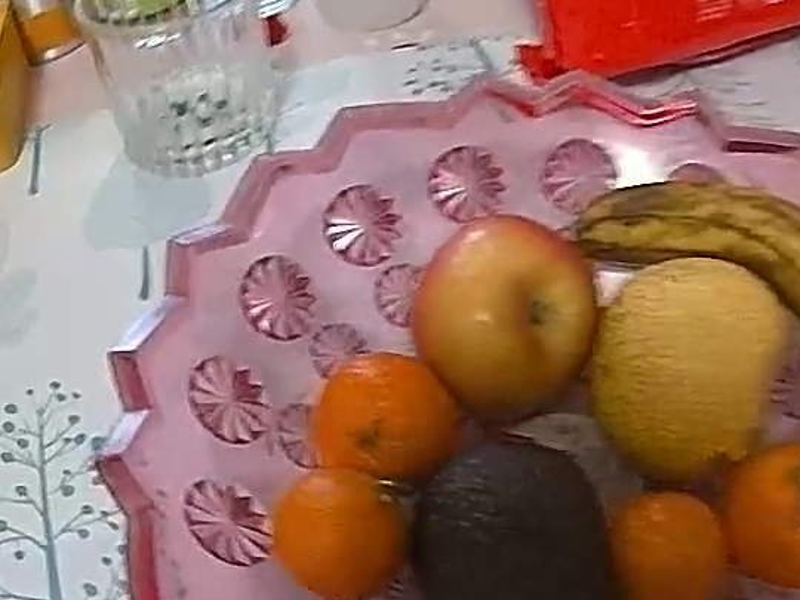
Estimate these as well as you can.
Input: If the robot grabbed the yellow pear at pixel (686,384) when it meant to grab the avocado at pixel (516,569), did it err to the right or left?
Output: Right.
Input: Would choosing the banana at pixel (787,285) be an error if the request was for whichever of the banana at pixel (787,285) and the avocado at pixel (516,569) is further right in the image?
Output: No.
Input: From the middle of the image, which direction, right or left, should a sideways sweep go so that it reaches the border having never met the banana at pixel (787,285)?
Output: Left.
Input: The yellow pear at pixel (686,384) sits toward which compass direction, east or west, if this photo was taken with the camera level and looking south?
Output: West.
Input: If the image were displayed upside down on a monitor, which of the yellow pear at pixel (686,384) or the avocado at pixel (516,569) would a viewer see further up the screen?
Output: The avocado.
